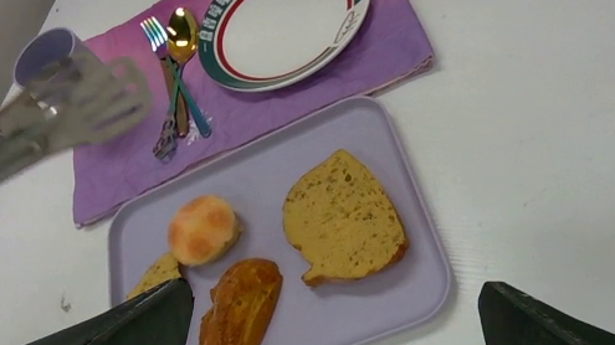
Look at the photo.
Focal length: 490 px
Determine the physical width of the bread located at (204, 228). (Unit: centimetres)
6.7 cm
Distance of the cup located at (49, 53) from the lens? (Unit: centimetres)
51.9 cm
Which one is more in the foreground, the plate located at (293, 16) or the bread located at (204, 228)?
The bread
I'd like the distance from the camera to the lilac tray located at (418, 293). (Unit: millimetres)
368 mm
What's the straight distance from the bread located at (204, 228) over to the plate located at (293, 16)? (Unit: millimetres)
257 mm
